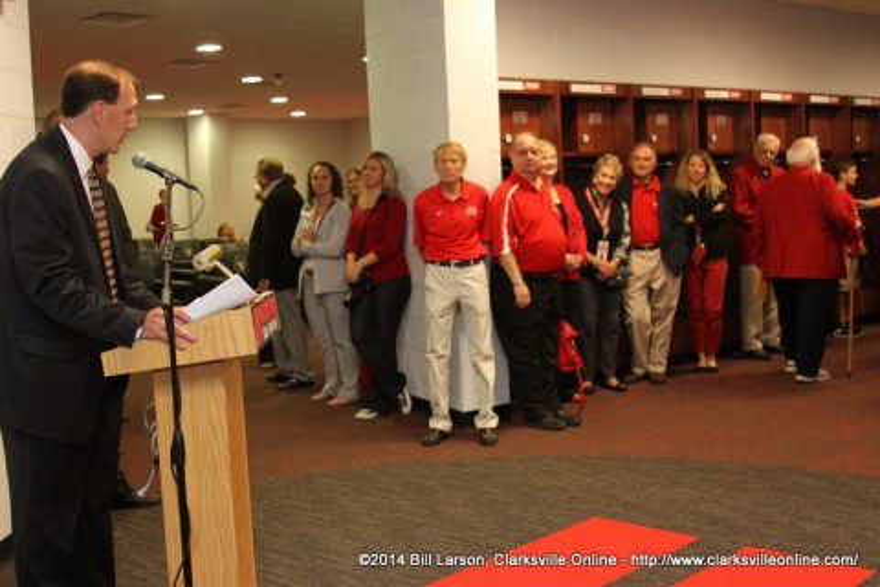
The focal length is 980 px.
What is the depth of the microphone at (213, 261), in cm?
246.5
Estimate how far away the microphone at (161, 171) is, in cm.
242.4
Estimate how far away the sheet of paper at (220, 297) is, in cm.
235.2
